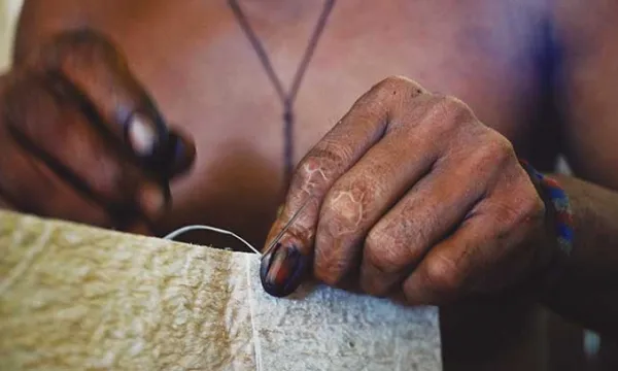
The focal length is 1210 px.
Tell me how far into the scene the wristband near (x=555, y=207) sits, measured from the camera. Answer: 458 mm
